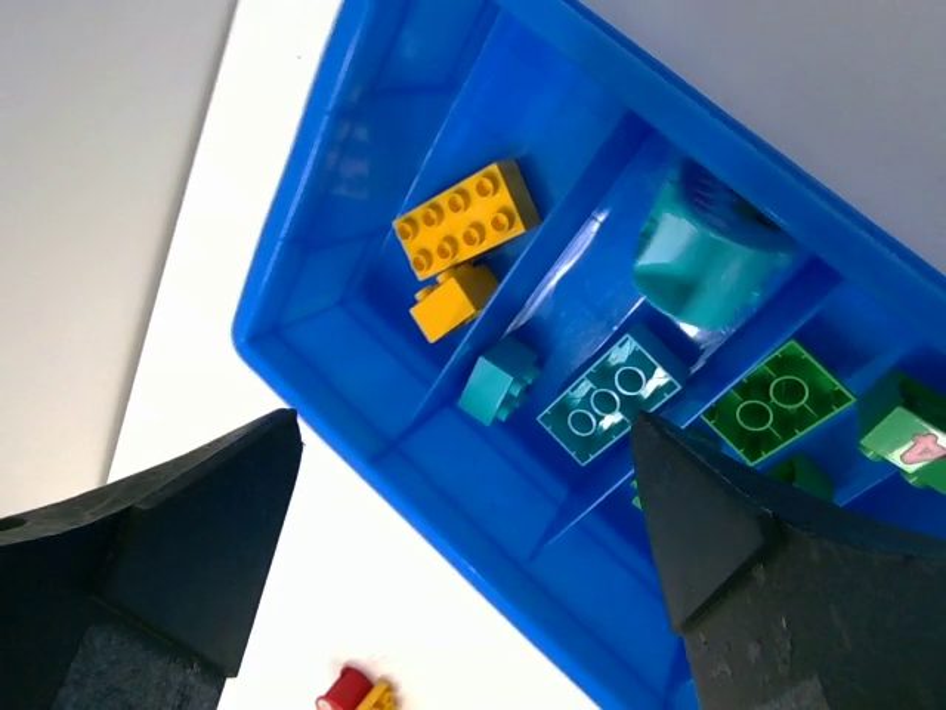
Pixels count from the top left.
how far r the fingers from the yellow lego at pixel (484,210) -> approx. 132 mm
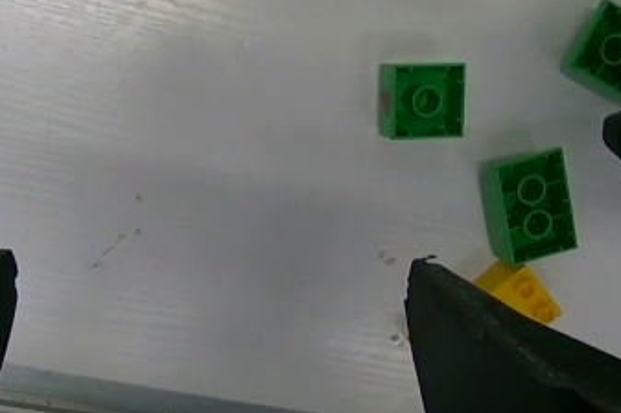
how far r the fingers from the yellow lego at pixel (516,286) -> approx. 226 mm
